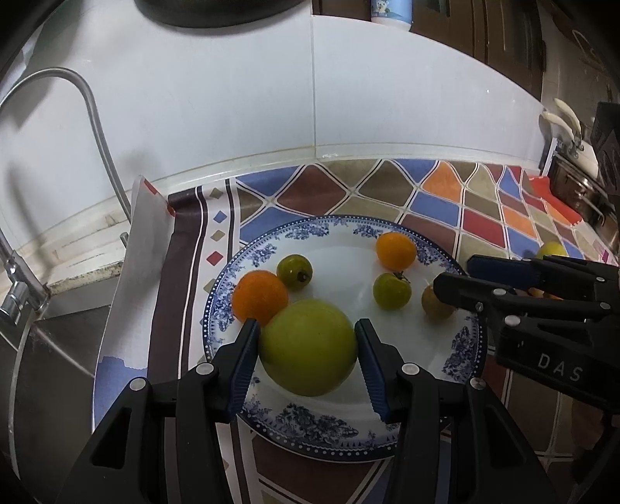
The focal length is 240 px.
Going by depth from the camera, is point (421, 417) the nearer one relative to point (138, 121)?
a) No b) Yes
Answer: b
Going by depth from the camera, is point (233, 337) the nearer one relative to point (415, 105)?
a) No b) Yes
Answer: b
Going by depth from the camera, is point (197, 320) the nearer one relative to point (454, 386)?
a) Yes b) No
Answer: b
